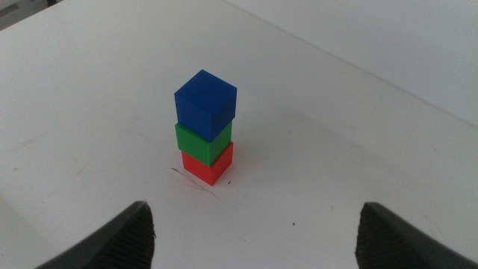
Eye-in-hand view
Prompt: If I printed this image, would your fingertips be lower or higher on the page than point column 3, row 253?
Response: higher

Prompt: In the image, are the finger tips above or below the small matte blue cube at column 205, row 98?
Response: below

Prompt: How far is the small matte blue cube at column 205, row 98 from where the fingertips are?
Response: about 25.7 centimeters

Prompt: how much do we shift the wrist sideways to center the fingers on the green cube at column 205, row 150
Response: 4.9 centimeters left

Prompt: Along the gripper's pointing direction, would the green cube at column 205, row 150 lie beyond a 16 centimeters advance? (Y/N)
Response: Y

